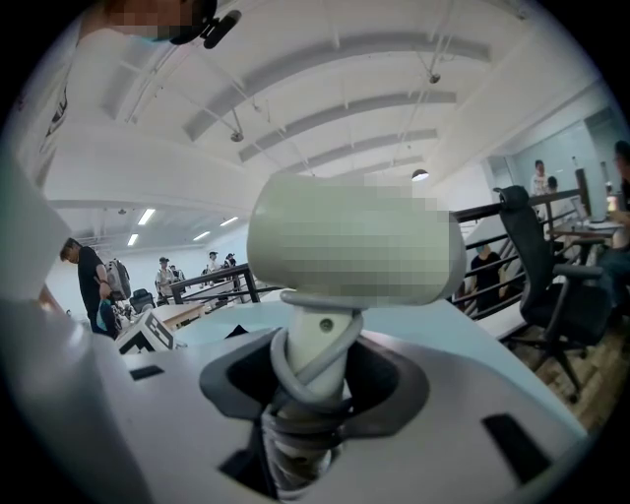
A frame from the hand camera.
The distance from the hair dryer at pixel [353, 250] to the spot at [289, 126] is 13.1 ft.
Given the spot at [289, 126] and the hair dryer at pixel [353, 250], the farther one from the lens is the spot at [289, 126].
The spot at [342, 249] has a depth from the camera of 0.2 ft.
The depth of the spot at [239, 174] is 11.4 ft.
Of the two, the spot at [378, 138] and the spot at [309, 213], the one nearest the camera is the spot at [309, 213].
Compared with the spot at [206, 330], the spot at [255, 150] is farther from the lens by 8.2 ft.
The spot at [206, 330] and the spot at [239, 174] sit about 13.5 ft from each other.
